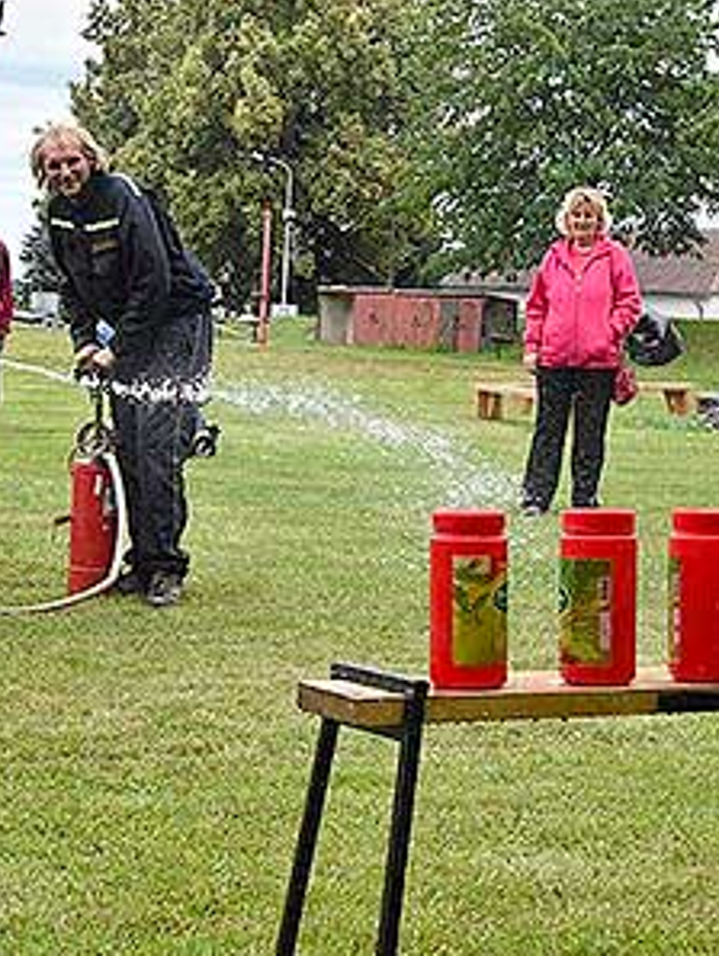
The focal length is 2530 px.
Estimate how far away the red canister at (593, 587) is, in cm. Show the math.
Edge pixels: (598, 508), (598, 686)
True span ≈ 32.3 cm
Apparent span = 686 − 508 = 178 px
Depth = focal length × true span / apparent span = 2530 × 32.3 / 178 = 459.1 cm
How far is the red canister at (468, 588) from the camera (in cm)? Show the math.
Edge pixels: (468, 508), (468, 690)
True span ≈ 32.8 cm
Apparent span = 690 − 508 = 182 px
Depth = focal length × true span / apparent span = 2530 × 32.8 / 182 = 456.0 cm
